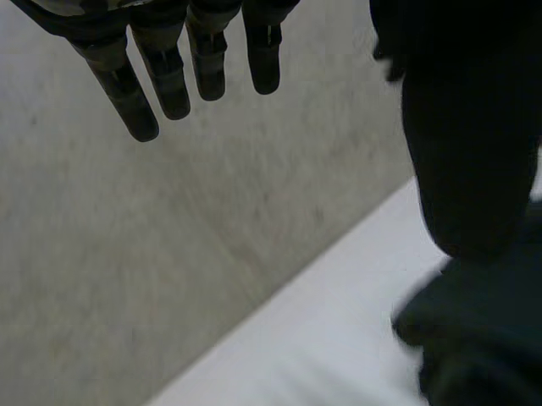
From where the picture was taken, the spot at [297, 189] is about 700 mm away.
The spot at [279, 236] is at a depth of 673 mm.
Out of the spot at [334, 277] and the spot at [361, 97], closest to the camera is the spot at [334, 277].
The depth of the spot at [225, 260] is 629 mm.
